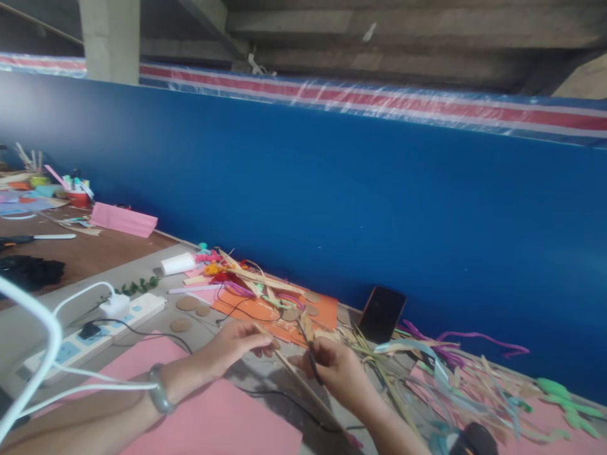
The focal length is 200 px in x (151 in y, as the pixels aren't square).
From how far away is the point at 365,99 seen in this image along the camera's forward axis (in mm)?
2159

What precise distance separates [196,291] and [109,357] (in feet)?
0.689

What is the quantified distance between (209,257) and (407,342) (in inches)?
22.79

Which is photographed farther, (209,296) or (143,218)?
(143,218)

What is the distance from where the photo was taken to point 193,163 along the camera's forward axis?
0.560 m

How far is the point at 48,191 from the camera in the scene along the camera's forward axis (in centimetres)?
63.3

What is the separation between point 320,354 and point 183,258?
1.367ft

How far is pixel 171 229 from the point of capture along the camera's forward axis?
645 mm

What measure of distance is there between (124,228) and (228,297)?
52.5 cm

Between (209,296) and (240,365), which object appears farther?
(209,296)

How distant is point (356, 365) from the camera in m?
0.307

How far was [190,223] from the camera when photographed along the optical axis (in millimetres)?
617

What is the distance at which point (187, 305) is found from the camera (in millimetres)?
418

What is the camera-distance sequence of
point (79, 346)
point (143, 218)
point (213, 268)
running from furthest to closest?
point (143, 218), point (213, 268), point (79, 346)

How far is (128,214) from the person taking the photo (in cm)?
60.6

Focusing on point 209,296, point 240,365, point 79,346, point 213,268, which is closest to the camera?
point 79,346

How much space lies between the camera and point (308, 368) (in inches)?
11.34

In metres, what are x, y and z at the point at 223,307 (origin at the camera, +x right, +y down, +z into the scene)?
(-0.190, 0.253, 0.447)

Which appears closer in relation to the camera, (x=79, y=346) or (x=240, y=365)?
(x=79, y=346)

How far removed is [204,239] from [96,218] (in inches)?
16.35

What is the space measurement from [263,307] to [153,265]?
0.351m

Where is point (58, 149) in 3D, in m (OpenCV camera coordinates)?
(-0.963, -0.412, 0.614)

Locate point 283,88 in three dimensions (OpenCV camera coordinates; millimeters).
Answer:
(-232, -1945, 2112)
